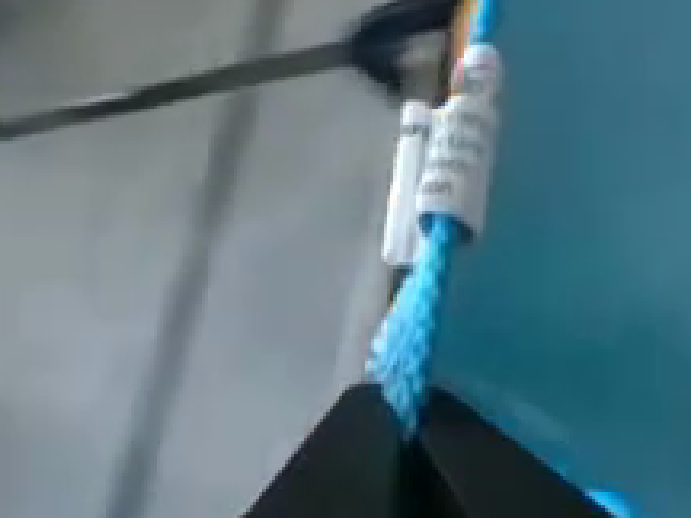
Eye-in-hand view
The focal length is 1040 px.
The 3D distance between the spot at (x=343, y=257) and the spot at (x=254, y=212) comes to 0.319 meters.
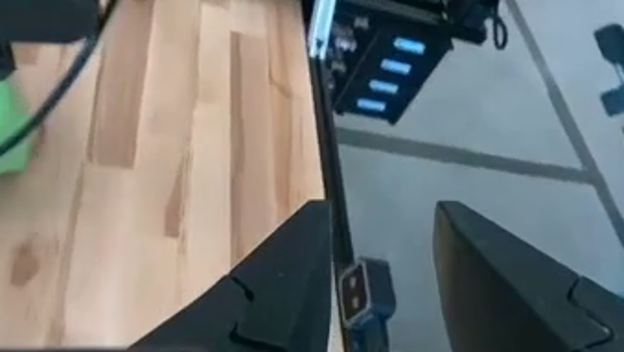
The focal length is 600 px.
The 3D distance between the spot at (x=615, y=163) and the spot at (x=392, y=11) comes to 1.856 meters.
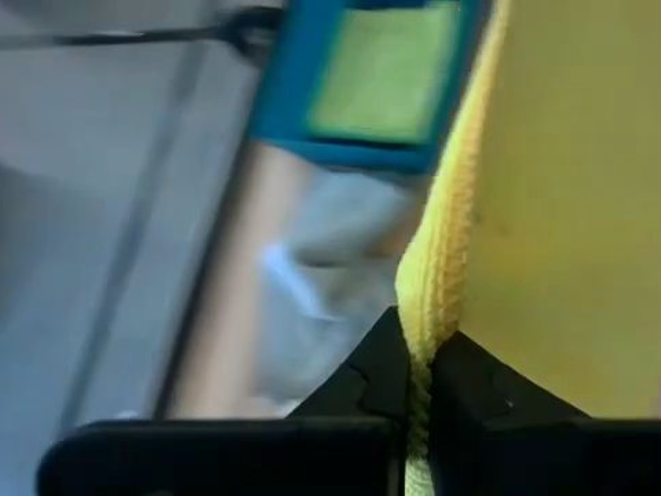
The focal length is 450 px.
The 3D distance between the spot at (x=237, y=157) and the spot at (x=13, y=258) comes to 2.512 meters.
